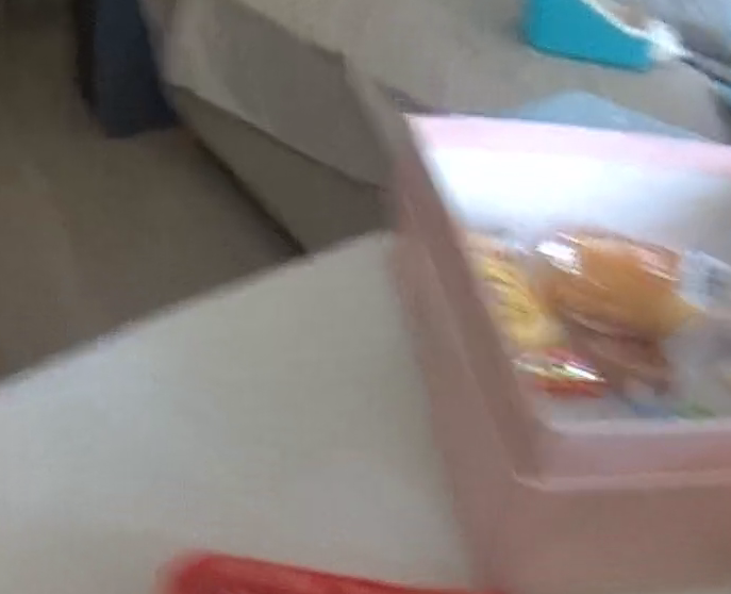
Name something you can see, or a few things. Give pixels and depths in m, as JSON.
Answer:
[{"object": "sofa", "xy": [329, 17], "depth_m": 1.114}]

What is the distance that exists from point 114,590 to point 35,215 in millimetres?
1416

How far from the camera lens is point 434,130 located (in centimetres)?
33.3

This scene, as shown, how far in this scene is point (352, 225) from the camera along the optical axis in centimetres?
109.9

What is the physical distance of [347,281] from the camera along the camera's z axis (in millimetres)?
340

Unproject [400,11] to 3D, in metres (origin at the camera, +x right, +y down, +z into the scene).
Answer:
(0.048, -0.417, 1.102)

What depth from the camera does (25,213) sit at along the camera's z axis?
147.6 cm

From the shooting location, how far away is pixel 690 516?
0.642ft

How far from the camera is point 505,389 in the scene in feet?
0.663

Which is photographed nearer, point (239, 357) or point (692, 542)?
point (692, 542)

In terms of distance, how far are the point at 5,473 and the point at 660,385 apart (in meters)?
0.229

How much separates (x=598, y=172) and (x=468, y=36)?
708 mm

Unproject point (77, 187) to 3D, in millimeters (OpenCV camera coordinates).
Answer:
(-594, -244, 1578)

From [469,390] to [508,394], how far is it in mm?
35

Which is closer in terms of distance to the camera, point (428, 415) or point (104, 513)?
point (104, 513)

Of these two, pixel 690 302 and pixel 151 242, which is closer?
pixel 690 302

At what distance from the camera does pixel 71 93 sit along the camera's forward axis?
205.6 centimetres

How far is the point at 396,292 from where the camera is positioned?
0.336m
